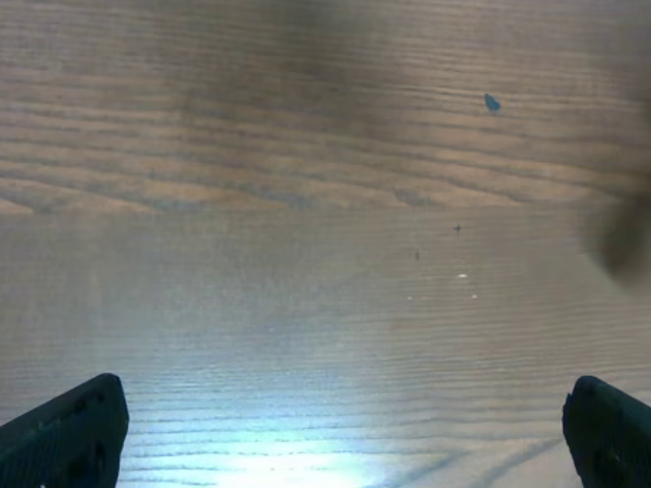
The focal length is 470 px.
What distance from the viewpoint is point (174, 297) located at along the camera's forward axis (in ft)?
1.024

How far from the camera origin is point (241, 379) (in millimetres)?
315

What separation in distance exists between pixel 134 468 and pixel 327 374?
0.135 meters

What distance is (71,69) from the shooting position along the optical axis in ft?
1.025

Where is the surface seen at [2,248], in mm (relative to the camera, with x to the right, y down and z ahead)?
(-202, 3, 298)

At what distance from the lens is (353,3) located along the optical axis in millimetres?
348

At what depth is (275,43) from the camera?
33.6cm

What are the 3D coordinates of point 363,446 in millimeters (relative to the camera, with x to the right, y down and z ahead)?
(27, 141, 325)

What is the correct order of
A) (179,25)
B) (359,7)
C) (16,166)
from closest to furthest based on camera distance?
1. (16,166)
2. (179,25)
3. (359,7)

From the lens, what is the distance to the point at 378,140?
13.48 inches

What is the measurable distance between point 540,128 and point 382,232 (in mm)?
158

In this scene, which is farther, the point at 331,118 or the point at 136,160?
the point at 331,118

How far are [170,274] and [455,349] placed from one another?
0.681 ft

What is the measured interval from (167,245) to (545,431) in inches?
12.07

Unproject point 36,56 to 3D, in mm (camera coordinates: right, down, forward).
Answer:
(-189, -123, 310)

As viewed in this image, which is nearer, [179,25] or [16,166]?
[16,166]

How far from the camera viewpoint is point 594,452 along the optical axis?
0.275 ft

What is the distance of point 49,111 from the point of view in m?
0.308

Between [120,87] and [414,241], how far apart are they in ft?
0.751

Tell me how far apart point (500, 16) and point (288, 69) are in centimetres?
18.0

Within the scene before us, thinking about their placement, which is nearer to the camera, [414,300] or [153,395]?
[153,395]

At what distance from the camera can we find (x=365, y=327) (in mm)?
331

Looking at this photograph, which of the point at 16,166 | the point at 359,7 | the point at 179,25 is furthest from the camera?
the point at 359,7
